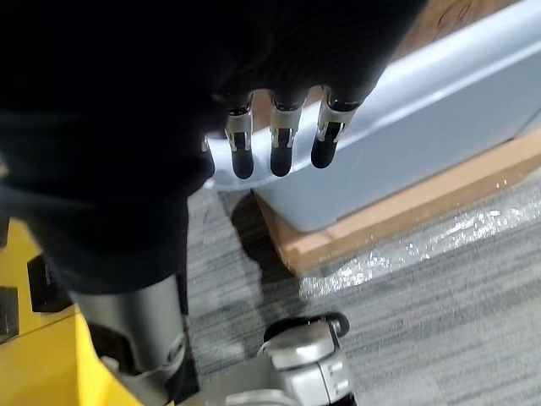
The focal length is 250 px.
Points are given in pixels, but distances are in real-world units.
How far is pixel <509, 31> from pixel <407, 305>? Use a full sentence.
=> As the crow flies, pixel <509, 31> to pixel <407, 305> is 19.3 in.
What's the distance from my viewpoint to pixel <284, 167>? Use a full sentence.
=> The photo places pixel <284, 167> at a depth of 6.6 in.
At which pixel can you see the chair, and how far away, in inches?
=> This photo doesn't show any chair.
